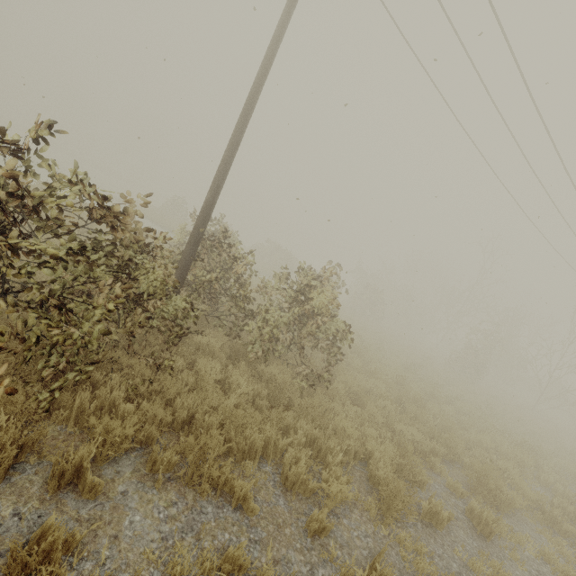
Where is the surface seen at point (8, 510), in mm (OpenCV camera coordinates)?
(-2282, 1819, 2352)

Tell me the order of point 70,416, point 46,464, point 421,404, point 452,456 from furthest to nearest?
point 421,404
point 452,456
point 70,416
point 46,464

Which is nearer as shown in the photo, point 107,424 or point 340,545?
point 107,424

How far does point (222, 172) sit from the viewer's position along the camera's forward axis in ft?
21.5

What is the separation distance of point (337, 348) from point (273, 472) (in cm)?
390

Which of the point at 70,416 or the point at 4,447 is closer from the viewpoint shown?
the point at 4,447

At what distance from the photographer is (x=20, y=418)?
292 centimetres

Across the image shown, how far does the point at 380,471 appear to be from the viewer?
4.89 m

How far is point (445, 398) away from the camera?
1271 cm

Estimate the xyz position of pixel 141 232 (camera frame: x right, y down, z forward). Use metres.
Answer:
(-1.97, -0.75, 3.88)

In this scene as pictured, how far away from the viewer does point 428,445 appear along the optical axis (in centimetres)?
695

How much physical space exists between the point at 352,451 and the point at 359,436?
2.02 feet

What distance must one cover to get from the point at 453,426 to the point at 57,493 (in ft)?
32.5

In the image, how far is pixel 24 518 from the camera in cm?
235

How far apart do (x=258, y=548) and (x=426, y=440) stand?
6456mm

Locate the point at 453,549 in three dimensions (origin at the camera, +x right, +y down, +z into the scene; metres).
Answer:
(2.51, 3.98, 4.38)

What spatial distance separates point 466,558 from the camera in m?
4.34

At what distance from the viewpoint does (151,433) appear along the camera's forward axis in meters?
3.62

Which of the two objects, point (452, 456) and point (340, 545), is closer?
point (340, 545)

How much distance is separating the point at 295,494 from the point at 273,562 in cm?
86

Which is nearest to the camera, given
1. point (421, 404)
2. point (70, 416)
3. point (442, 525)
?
point (70, 416)

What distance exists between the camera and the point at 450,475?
661cm

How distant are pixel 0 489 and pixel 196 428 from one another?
77.9 inches
